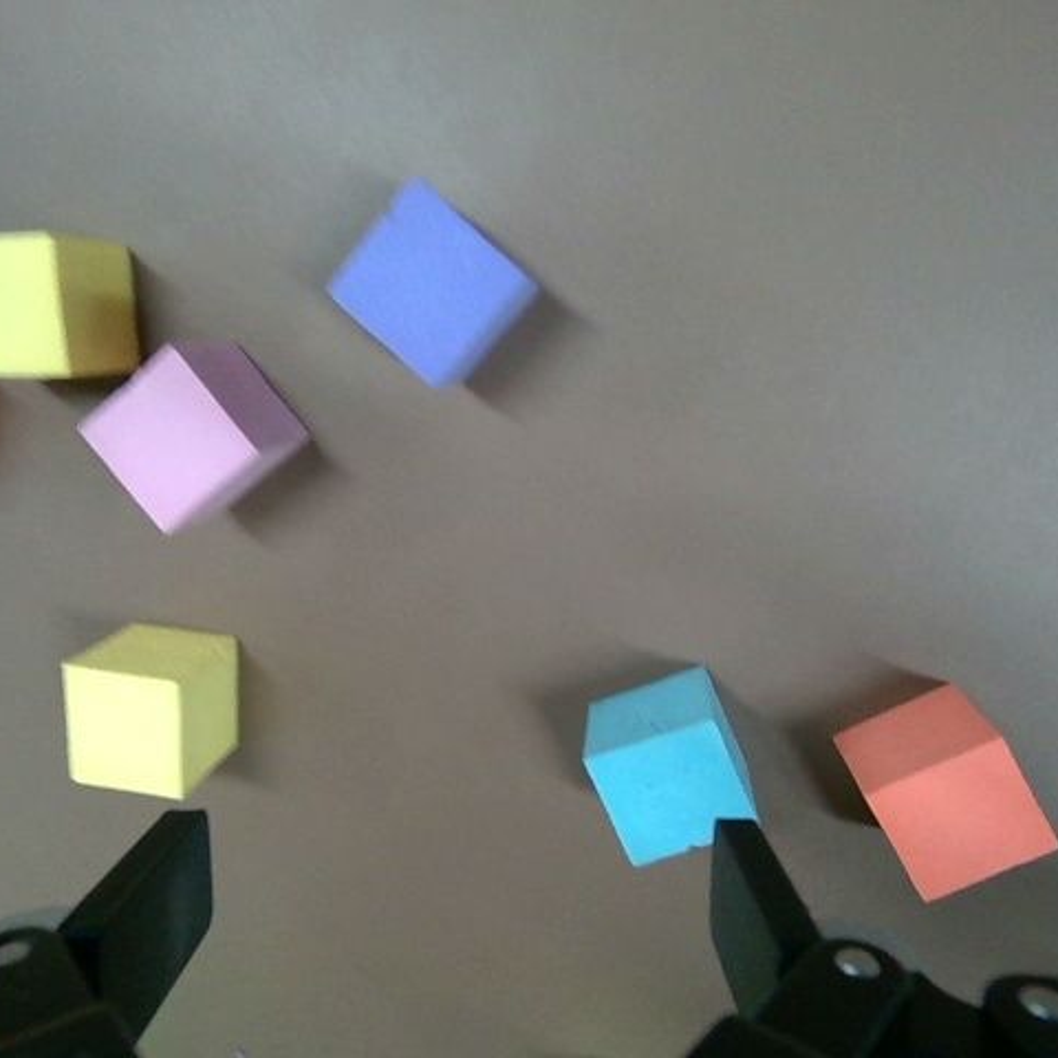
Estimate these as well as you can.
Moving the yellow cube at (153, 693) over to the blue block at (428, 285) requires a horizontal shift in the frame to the right.
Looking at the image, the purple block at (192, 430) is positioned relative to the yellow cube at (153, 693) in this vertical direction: up.
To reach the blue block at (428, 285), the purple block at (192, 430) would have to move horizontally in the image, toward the right.
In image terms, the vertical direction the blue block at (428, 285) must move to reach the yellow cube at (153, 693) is down.
